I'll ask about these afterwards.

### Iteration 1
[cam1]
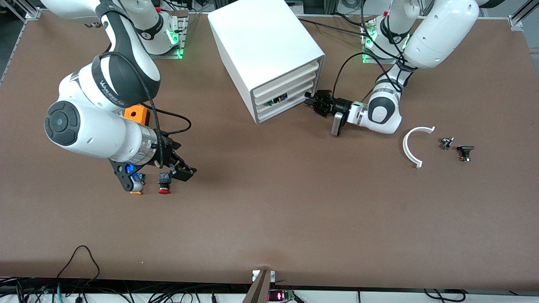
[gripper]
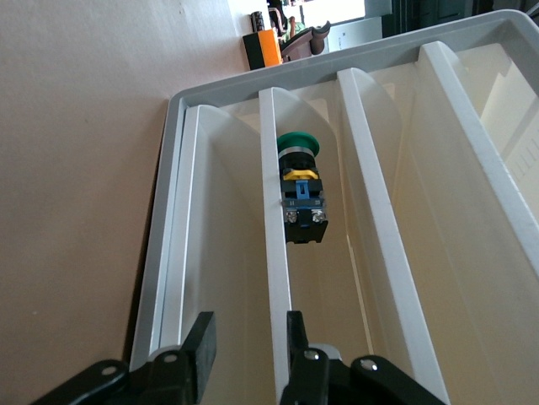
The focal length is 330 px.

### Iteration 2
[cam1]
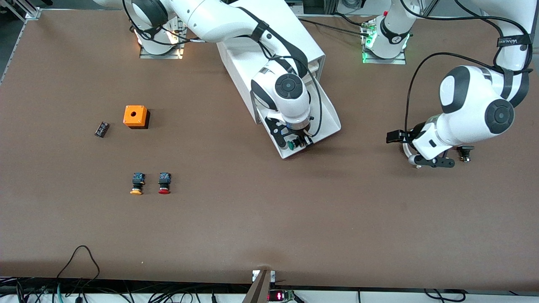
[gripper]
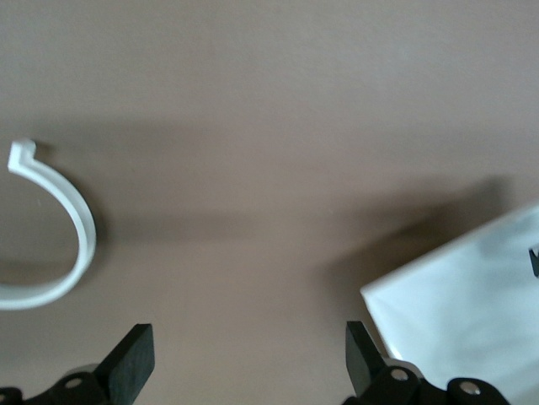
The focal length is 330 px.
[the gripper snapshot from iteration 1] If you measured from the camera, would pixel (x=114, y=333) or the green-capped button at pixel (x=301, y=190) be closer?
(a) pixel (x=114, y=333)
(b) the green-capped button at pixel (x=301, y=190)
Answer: (a) pixel (x=114, y=333)
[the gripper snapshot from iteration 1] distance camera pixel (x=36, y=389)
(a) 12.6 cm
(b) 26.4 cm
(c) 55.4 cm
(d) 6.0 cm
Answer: (a) 12.6 cm
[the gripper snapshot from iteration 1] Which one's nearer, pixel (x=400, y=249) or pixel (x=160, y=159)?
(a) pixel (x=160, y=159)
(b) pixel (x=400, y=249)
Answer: (b) pixel (x=400, y=249)
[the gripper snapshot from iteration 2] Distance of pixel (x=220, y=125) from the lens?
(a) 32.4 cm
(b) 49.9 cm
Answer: (a) 32.4 cm
